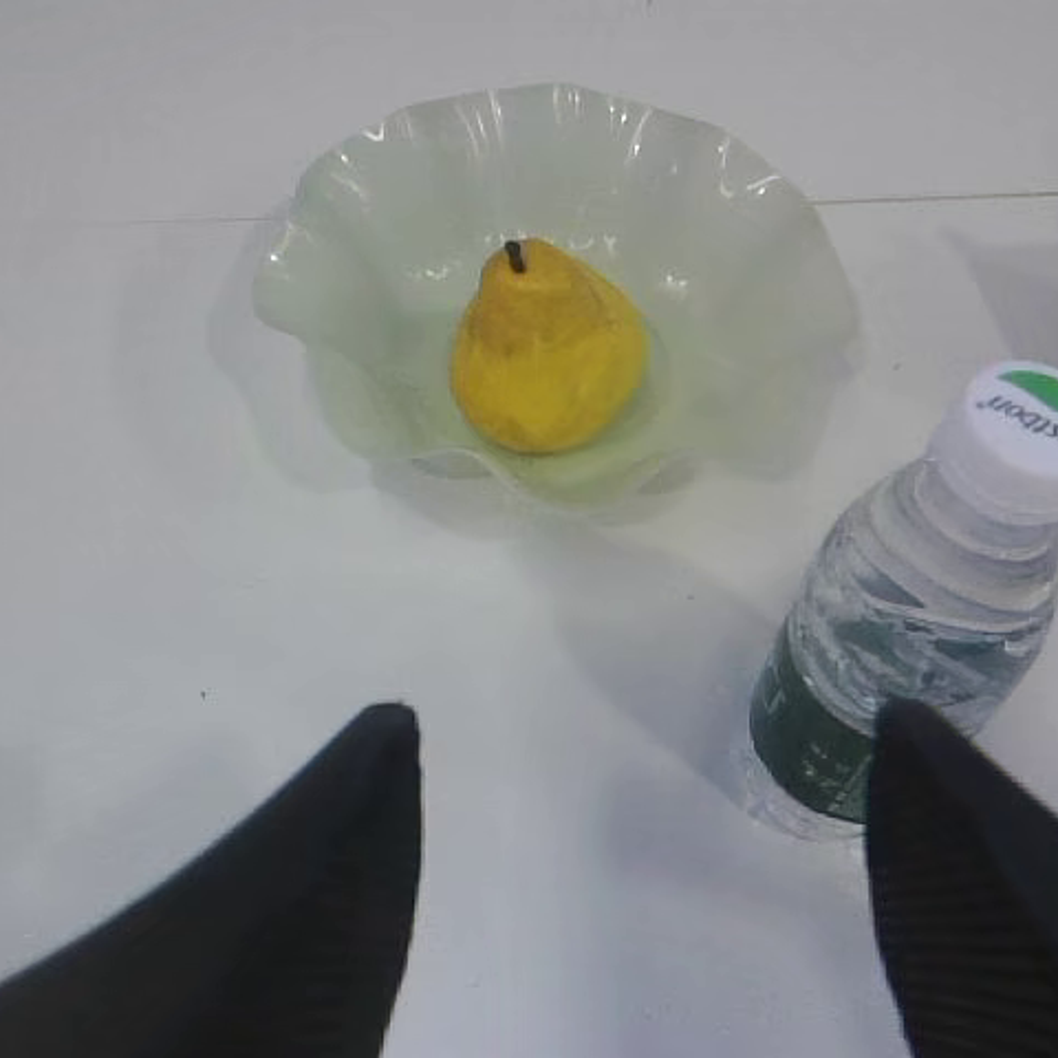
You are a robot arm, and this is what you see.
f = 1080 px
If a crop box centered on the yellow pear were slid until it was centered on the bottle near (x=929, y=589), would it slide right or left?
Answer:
right
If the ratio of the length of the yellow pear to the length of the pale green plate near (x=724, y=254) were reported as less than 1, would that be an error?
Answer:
no
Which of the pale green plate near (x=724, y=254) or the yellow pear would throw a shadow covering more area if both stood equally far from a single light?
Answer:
the pale green plate
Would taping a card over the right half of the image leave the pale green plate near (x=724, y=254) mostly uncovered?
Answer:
no
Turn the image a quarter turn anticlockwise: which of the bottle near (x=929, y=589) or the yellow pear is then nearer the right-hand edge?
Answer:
the bottle
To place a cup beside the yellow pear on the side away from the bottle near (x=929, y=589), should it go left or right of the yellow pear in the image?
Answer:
left
